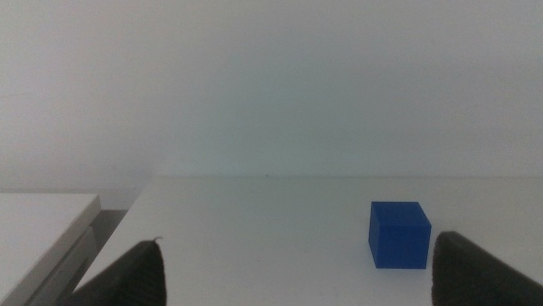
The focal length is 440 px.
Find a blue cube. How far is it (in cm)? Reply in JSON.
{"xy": [399, 229], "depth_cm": 43.2}
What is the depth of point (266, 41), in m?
0.583
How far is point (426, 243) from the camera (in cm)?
43.7
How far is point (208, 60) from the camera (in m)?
0.593
